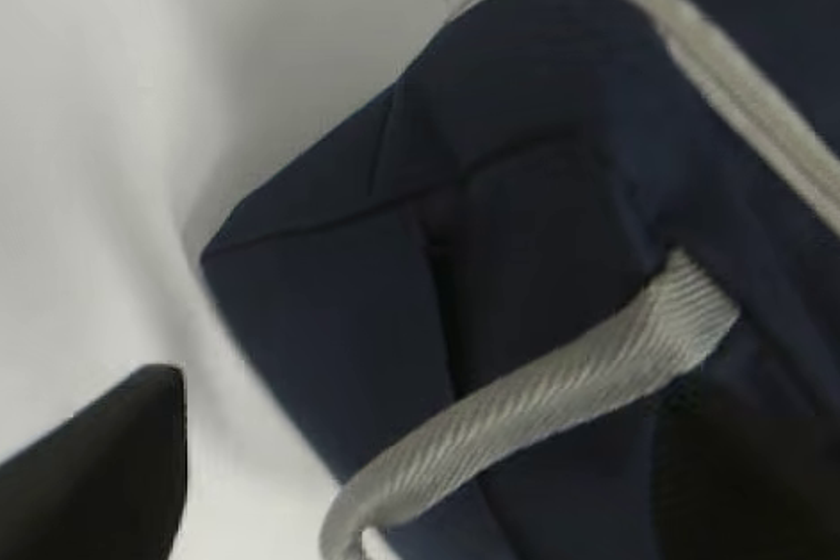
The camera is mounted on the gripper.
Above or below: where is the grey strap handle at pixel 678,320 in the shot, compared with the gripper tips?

above

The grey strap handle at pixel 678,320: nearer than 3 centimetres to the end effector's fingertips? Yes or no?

no

